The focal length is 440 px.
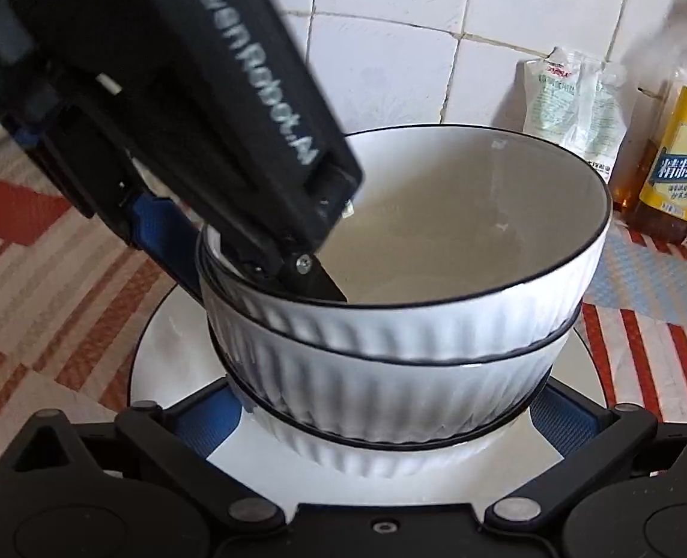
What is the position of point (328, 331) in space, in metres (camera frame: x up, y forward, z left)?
(-0.010, 0.084, 0.003)

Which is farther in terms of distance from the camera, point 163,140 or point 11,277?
point 11,277

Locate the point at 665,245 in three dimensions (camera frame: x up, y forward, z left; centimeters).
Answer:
(3.4, 37.0, -32.4)

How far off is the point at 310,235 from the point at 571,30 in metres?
0.413

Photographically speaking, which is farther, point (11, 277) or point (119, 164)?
point (11, 277)

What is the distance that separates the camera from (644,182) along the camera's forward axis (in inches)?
14.29

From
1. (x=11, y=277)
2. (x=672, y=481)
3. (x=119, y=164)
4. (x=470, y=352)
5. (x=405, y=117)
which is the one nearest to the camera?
(x=672, y=481)

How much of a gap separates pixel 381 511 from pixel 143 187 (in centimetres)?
12.3

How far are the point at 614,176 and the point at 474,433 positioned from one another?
0.430 metres

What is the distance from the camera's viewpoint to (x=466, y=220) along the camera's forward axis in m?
0.153

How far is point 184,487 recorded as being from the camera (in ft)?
0.205

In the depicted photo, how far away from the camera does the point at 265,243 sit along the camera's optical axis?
0.276ft

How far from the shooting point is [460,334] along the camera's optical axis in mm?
77

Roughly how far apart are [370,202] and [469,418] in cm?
9.2

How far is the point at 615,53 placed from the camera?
0.339 metres

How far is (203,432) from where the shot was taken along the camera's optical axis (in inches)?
4.17

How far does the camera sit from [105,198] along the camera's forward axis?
0.128 m

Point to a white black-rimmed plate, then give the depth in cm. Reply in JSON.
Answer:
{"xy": [176, 337], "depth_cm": 17.8}
